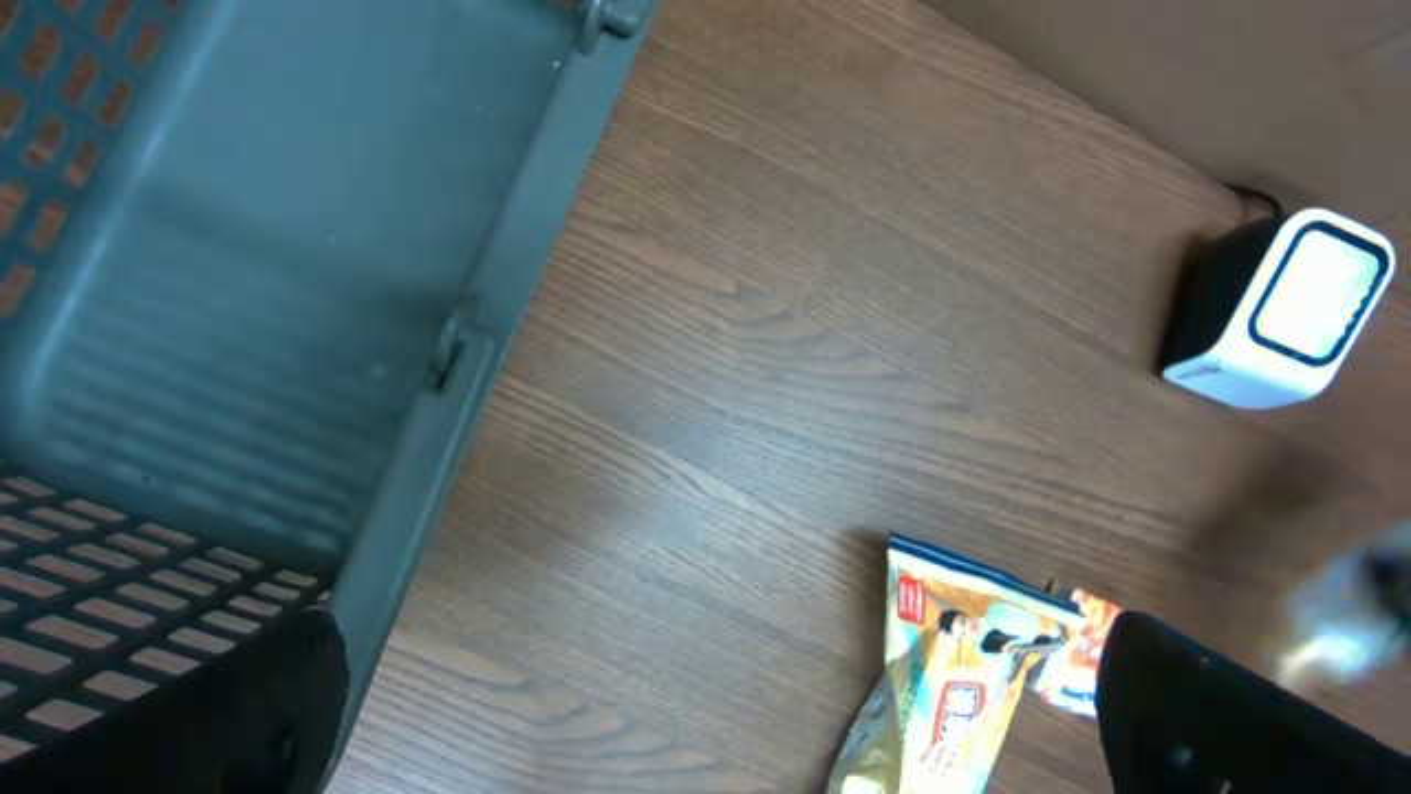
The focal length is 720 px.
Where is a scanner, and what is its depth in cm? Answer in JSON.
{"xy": [1286, 314], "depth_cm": 47.1}
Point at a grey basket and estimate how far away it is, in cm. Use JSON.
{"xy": [265, 331], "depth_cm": 42.5}
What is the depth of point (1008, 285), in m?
0.518
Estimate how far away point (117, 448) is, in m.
0.408
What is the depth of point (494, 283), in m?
0.311
